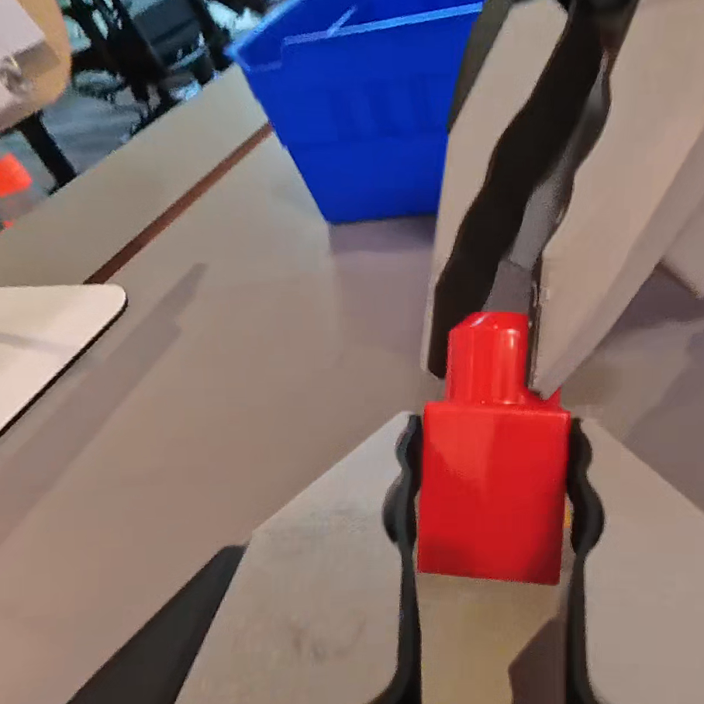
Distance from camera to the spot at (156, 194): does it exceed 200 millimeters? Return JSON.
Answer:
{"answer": true}
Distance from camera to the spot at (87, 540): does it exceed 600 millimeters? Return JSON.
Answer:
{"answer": false}
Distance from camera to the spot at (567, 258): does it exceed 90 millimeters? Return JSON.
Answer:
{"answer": true}
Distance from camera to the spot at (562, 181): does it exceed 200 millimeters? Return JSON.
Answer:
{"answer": false}
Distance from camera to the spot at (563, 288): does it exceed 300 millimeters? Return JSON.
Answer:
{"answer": false}
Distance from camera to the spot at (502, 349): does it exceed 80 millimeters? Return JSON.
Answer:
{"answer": true}
